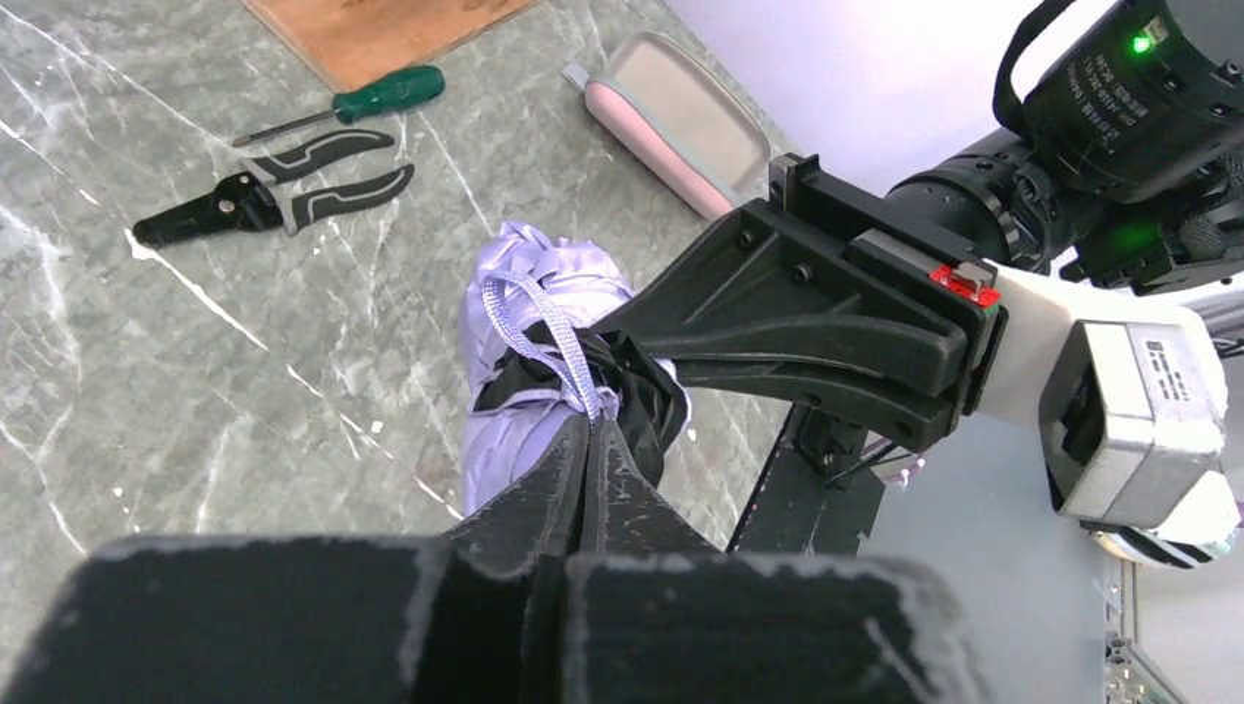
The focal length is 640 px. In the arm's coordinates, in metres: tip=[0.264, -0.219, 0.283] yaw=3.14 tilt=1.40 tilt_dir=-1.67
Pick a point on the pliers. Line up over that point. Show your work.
Pliers: pixel (239, 206)
Spot straight below the gripper: (372, 577)
Error right in the image ≈ -0.120 m
Error up in the image ≈ 0.205 m
Image right, in the arm's axes = (cos(yaw), sin(yaw)) = (cos(3.14), sin(3.14)) = (-1.000, 0.002)
Image up, in the arm's axes = (-sin(yaw), cos(yaw)) = (-0.002, -1.000)
Move = error right · image right + error up · image up = -0.120 · (-1.000, 0.002) + 0.205 · (-0.002, -1.000) = (0.120, -0.205) m
Target = tip + move = (0.264, -0.219) + (0.120, -0.205) = (0.384, -0.424) m
Length of the move = √(0.120² + (-0.205)²) = 0.238 m
Lined up before the move (within 0.02 m)? 0.238 ≥ 0.02, so no
